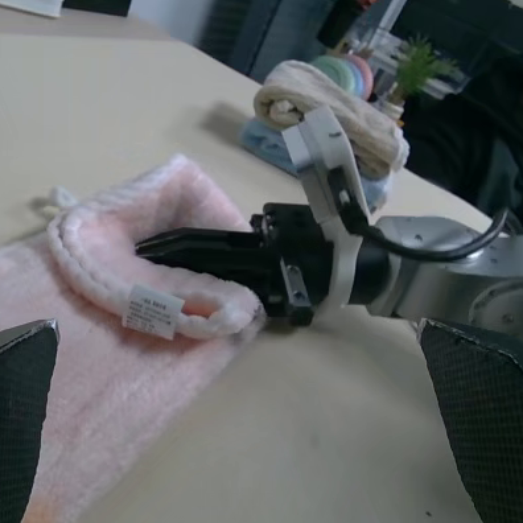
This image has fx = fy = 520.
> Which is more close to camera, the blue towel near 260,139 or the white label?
the white label
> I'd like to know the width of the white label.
2 centimetres
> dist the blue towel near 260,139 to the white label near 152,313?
36 centimetres
